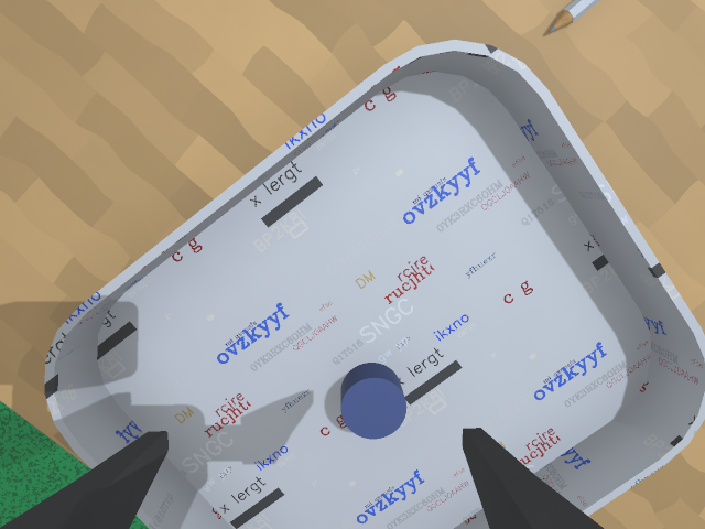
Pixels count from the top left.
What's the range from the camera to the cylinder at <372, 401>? I'd say 261 millimeters.
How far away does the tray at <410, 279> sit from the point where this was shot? About 271 millimeters from the camera.
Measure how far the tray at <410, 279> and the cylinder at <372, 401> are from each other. Estimated: 71 millimeters.
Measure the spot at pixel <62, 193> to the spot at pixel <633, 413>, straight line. Around 348 millimeters.
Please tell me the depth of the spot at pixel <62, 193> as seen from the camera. Looks like 260 millimeters.
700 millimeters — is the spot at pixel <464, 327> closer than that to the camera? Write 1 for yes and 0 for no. 1
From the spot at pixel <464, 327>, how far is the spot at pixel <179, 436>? It's about 180 millimeters.
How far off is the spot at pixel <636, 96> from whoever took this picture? Estimated at 261 millimeters.
